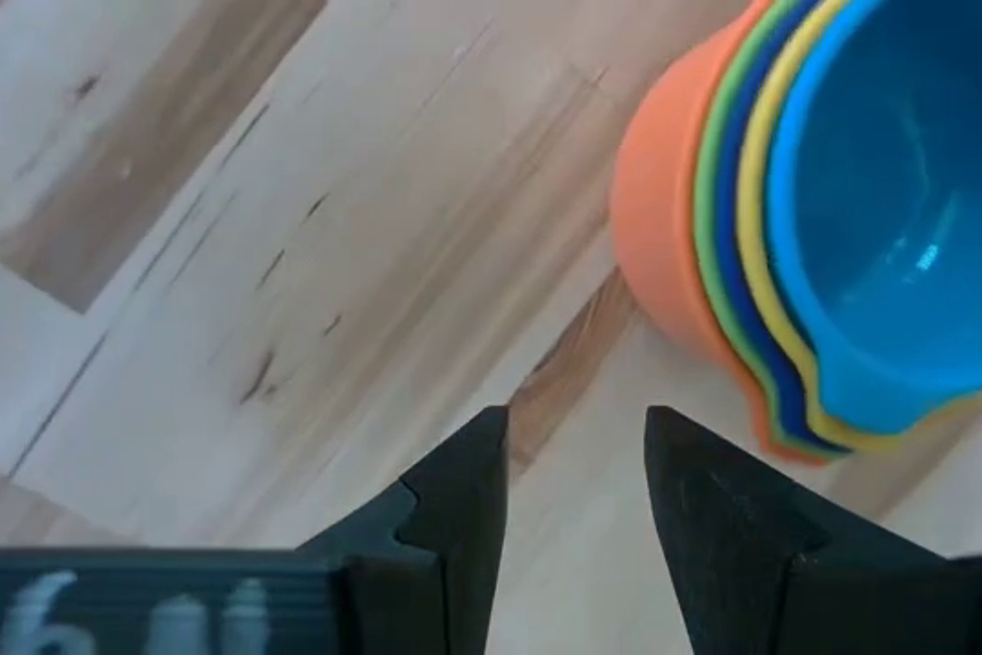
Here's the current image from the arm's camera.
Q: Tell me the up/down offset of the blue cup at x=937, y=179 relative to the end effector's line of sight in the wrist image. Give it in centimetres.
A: In the tool frame, the up-or-down offset from the tool line to the blue cup at x=937, y=179 is 4.5 cm up.
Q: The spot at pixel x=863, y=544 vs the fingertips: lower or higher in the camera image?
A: In the camera image, the spot at pixel x=863, y=544 appears lower than the fingertips.
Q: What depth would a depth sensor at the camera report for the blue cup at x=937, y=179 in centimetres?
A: Relative to the camera, the blue cup at x=937, y=179 sits at a depth of 11.3 cm.
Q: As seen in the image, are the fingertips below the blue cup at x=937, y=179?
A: Yes.
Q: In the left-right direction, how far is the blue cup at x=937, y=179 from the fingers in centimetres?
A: Taken left-right from the claw, the blue cup at x=937, y=179 is located 6.9 cm to the right.
